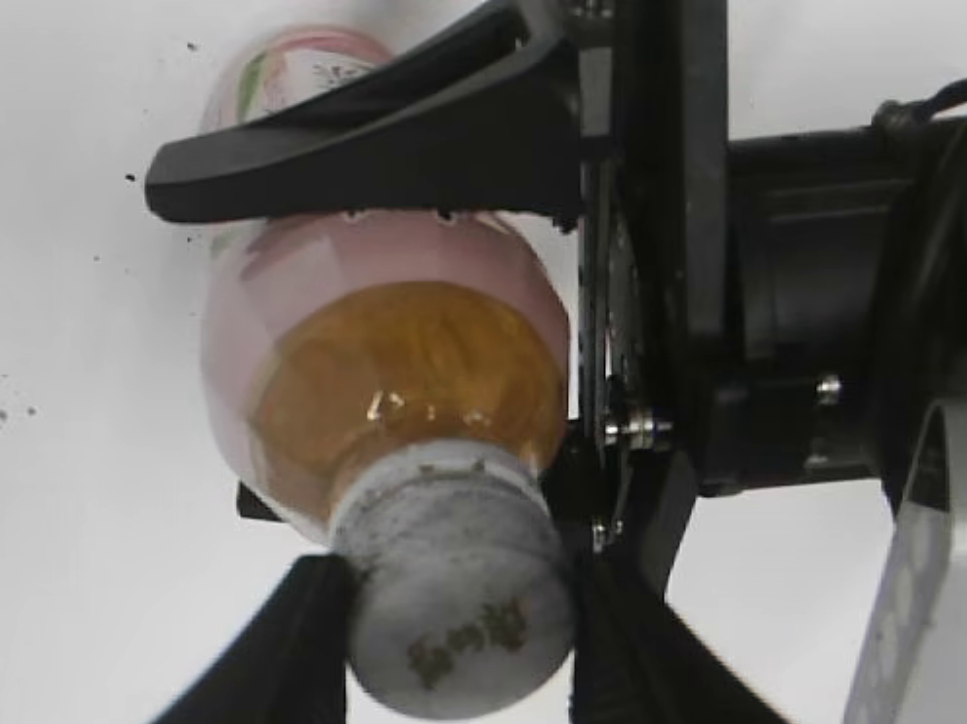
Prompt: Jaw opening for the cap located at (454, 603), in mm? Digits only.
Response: 25

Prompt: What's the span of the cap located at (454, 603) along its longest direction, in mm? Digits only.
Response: 36

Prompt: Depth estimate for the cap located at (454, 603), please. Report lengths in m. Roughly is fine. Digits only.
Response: 0.11

